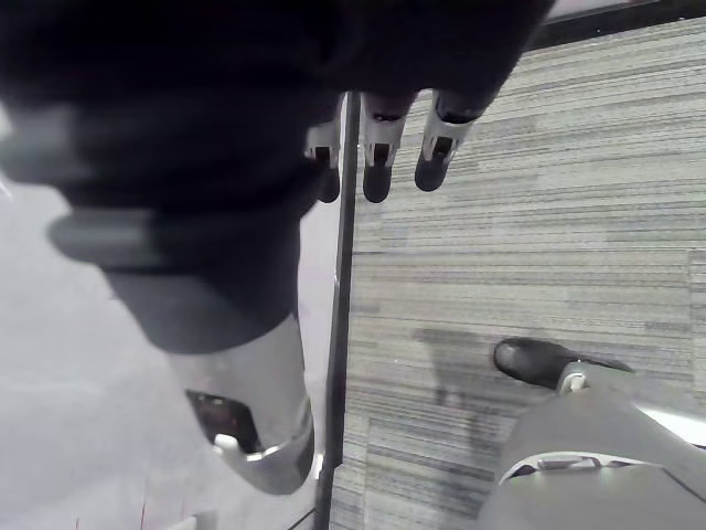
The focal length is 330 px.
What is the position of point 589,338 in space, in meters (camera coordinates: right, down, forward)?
(0.400, 0.099, 0.538)

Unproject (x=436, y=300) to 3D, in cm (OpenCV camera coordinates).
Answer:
(18.3, 4.6, 65.4)

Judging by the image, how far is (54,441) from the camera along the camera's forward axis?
0.268 meters

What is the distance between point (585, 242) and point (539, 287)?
0.103 m

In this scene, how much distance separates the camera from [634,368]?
50.8cm

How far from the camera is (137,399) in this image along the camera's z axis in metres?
0.329

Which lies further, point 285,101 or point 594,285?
point 594,285

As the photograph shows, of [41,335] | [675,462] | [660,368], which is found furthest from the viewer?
[660,368]

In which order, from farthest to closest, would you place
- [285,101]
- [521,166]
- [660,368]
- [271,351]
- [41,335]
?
[521,166]
[660,368]
[41,335]
[271,351]
[285,101]

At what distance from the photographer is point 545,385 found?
0.551 meters

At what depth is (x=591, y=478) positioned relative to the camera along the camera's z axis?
0.162 m

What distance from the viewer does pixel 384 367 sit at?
0.682 meters

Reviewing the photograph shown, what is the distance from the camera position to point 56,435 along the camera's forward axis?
27.0cm

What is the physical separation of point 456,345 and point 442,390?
88 millimetres

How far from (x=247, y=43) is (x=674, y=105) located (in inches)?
30.94

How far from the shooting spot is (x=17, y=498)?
24.3cm

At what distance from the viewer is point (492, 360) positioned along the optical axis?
591mm

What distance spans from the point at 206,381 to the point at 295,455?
0.040 m

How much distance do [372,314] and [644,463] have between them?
572 millimetres

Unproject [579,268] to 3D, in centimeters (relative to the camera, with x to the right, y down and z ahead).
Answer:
(39.8, -1.4, 55.9)

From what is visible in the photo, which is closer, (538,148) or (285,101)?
(285,101)

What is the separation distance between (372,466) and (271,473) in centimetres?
66.3

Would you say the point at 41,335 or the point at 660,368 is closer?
the point at 41,335
